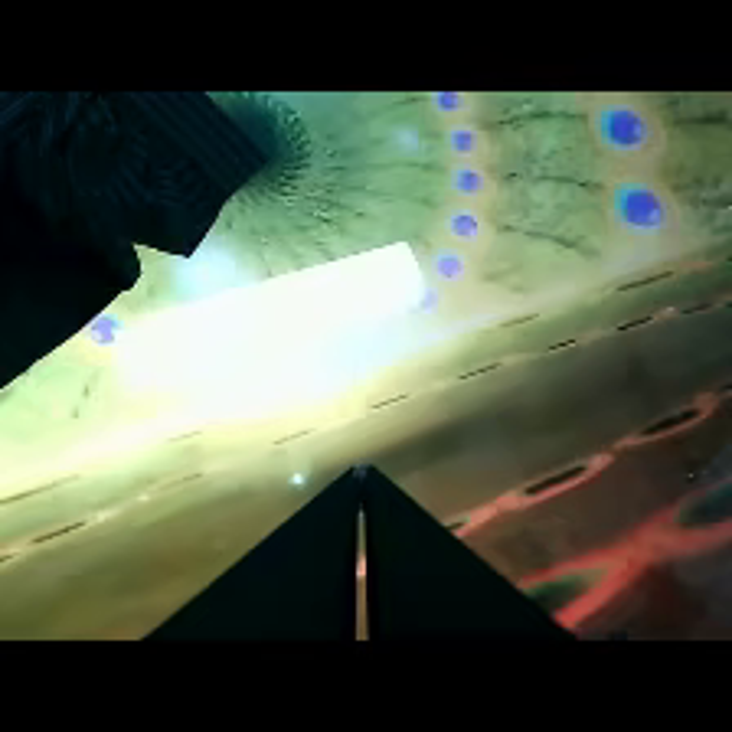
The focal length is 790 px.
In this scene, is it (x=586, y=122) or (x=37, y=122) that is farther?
(x=586, y=122)

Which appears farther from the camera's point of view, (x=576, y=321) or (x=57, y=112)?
(x=576, y=321)

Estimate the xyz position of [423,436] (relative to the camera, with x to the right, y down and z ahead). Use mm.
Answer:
(57, 41, 549)

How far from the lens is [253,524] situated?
0.50m

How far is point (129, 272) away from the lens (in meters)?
0.52

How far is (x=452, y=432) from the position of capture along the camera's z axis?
1.820ft

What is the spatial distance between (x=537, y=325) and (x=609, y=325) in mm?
62

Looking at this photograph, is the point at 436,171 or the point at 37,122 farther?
the point at 436,171

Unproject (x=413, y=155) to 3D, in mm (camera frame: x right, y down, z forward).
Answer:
(57, -177, 624)

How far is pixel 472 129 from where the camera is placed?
2.116 ft

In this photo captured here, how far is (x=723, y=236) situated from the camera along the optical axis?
0.67m

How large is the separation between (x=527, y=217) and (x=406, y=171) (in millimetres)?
105

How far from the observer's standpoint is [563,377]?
590mm

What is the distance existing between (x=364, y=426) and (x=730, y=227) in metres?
0.38

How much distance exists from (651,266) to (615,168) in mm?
92

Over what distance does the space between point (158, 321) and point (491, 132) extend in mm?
320

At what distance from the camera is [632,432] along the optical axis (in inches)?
23.09

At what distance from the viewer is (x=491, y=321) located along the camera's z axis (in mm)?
592

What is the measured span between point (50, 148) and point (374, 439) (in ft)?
0.89

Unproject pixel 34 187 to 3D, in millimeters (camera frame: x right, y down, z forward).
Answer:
(-171, -106, 438)

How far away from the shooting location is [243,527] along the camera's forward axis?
19.68 inches
